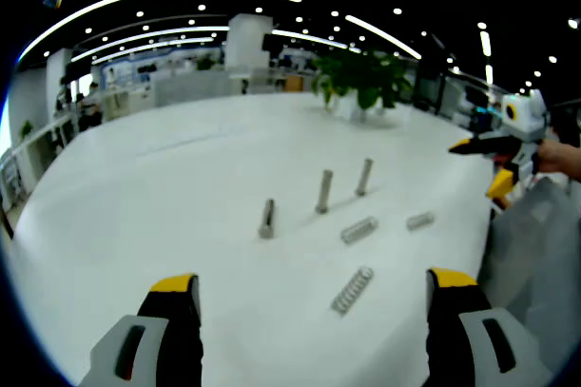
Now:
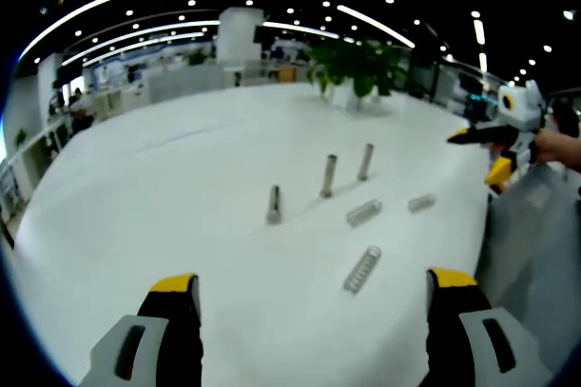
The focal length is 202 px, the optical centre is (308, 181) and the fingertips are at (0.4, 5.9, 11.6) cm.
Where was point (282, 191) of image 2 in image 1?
[277, 205]
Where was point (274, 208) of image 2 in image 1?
[267, 223]
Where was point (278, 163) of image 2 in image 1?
[276, 174]
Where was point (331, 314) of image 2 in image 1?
[318, 333]
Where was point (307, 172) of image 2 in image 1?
[305, 185]
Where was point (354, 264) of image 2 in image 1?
[345, 284]
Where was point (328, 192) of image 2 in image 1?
[324, 208]
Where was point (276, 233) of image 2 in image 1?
[268, 248]
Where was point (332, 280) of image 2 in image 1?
[321, 299]
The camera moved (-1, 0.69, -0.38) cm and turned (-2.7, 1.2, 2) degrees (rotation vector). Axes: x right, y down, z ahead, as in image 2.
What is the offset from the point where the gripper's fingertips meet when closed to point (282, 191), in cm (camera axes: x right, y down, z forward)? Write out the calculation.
Match in image 1: (277, 205)
Lens distortion: small
Without the rotation = (277, 205) rotated by (2.7, -1.2, -2) degrees = (273, 197)
Parallax in x = 273 - 282 = -9 px, too small to triangulate
Depth: about 26.9 cm
Right of the camera = (x - centre x) * depth / focal length = (282 - 308) * 26.9 / 202 = -3.5 cm
Down from the camera = (y - centre y) * depth / focal length = (191 - 181) * 26.9 / 202 = 1.3 cm
Offset = (right, down, depth) - fingertips = (-3.5, 1.3, 26.9) - (0.4, 5.9, 11.6) = (-3.9, -4.6, 15.3) cm
Between the fingers? no
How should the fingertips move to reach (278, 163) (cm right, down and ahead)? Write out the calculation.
Match in image 1: (276, 174)
Lens distortion: small
Without the rotation = (276, 174) rotated by (2.7, -1.2, -2) degrees = (271, 166)
Parallax in x = 271 - 278 = -7 px, too small to triangulate
Depth: about 33.0 cm
Right of the camera: about -5.1 cm
Down from the camera: about -3.1 cm
Offset = (right, down, depth) - fingertips = (-5.1, -3.1, 33.0) - (0.4, 5.9, 11.6) = (-5.5, -9.0, 21.4) cm
Between the fingers? no
